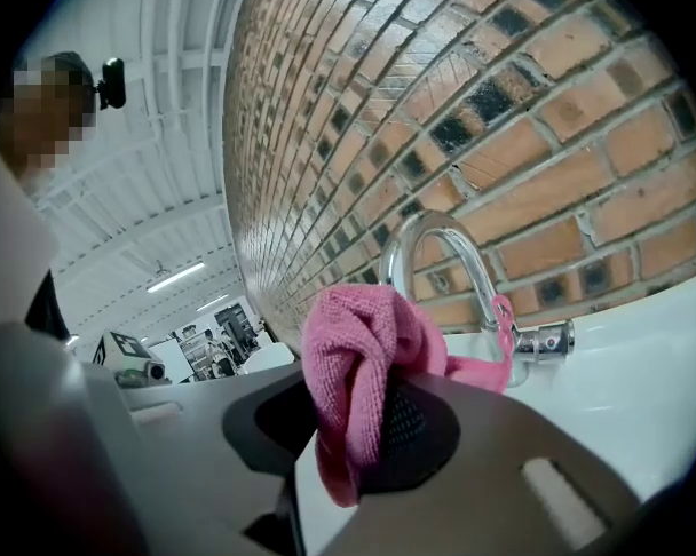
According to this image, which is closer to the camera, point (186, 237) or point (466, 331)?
point (466, 331)

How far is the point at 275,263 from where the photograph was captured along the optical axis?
1.00 m

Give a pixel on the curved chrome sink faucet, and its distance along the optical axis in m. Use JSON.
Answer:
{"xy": [468, 253], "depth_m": 0.152}

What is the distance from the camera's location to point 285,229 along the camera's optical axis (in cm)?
66.7

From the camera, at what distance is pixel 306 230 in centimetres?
54.7

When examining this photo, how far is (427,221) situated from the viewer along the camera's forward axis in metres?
0.13

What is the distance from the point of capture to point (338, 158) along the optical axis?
32.0 cm

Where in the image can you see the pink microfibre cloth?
(361, 362)

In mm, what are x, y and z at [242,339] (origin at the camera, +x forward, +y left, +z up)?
(3405, 2368, -1384)

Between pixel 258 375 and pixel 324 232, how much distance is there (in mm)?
439

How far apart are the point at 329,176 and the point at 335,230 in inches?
5.21

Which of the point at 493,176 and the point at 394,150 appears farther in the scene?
the point at 394,150

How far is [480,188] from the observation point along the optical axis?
17.3cm

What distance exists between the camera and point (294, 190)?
0.49 meters

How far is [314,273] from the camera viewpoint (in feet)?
2.10

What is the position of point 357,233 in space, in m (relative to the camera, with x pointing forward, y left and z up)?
(0.382, -0.022, 0.099)

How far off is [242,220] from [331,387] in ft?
5.26

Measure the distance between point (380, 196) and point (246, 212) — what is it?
1.14 m

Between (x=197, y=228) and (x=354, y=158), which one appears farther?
(x=197, y=228)
